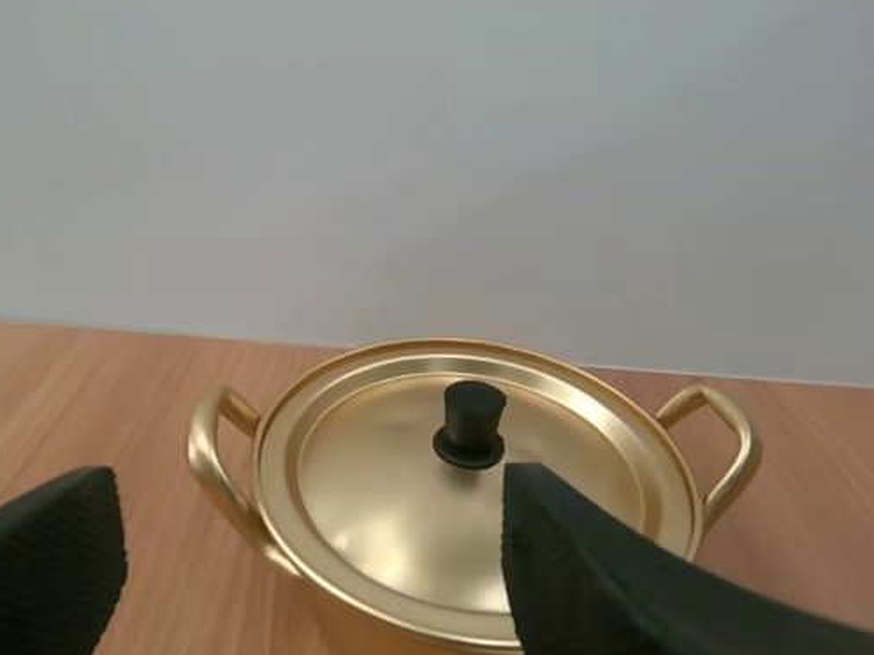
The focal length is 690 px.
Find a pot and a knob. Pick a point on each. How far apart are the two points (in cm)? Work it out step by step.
Pot: at (470, 576), depth ~ 20.7 cm
Knob: at (470, 425), depth ~ 24.2 cm
Offset across the image ~ 4.1 cm
Depth offset = 24.2 - 20.7 = 3.5 cm
Distance = sqrt(offset across the image**2 + depth offset**2) = sqrt(4.1**2 + 3.5**2) = 5.4 cm
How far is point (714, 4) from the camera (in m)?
0.344
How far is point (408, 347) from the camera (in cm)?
31.5
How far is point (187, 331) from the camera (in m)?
0.454
